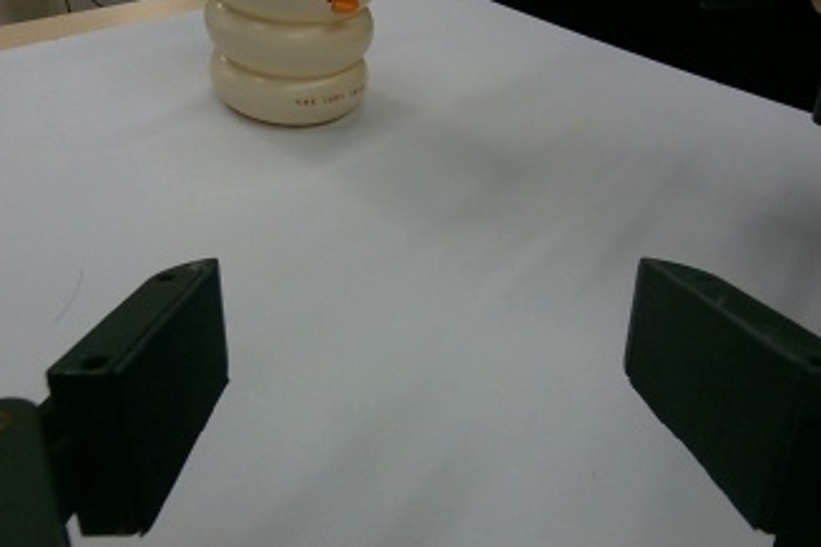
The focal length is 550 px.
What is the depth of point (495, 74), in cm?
44.4
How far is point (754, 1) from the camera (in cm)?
16.3
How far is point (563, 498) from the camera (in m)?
0.189
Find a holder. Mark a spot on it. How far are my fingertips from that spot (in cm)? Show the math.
Where the fingertips would meet: at (430, 287), depth ≈ 11.4 cm
Holder: at (292, 36), depth ≈ 30.1 cm
Ahead = object depth − fingertip depth = 30.1 − 11.4 = 18.7 cm
Right of the fingertips ≈ -6.0 cm
Down from the fingertips ≈ -12.6 cm
Distance = √(ahead² + right² + down²) = √(18.7² + (-6.0)² + (-12.6)²) = 23.3 cm
